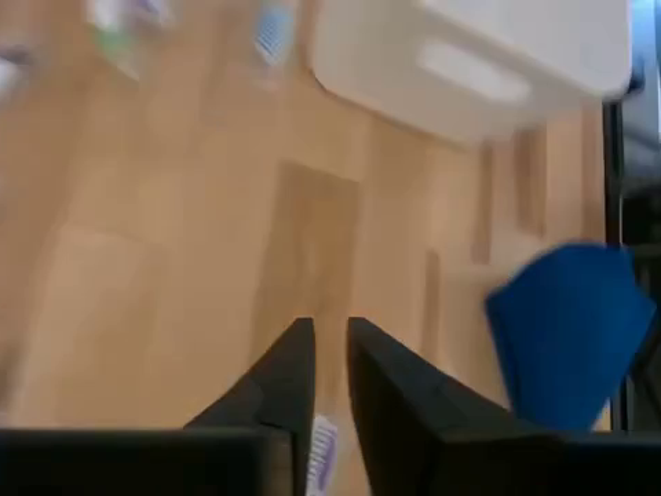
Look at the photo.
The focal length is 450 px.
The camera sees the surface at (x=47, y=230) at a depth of 17.1 cm.
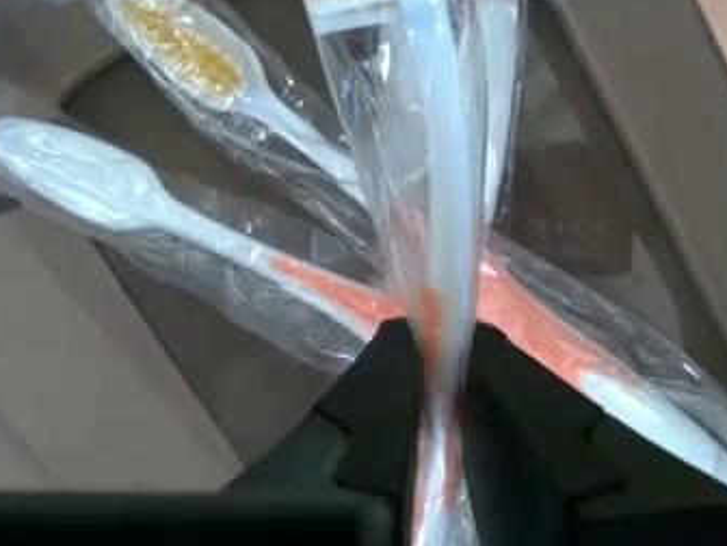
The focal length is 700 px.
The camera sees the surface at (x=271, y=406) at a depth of 17.9 cm.
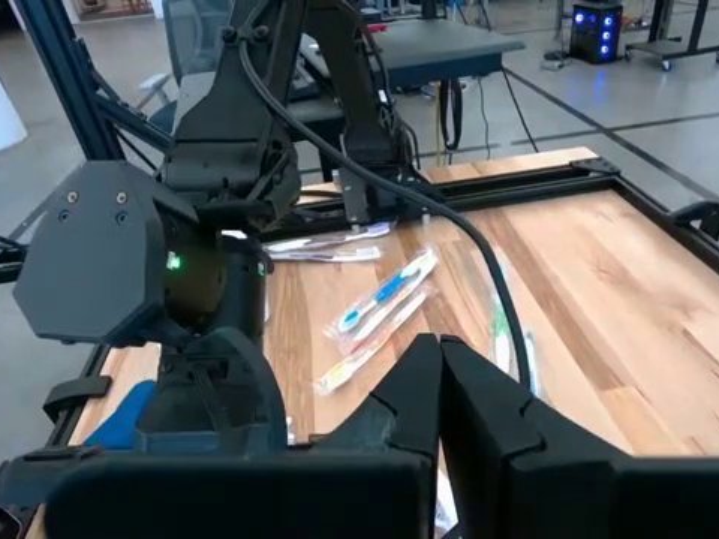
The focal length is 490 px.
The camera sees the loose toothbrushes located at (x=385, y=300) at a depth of 58.9 cm.
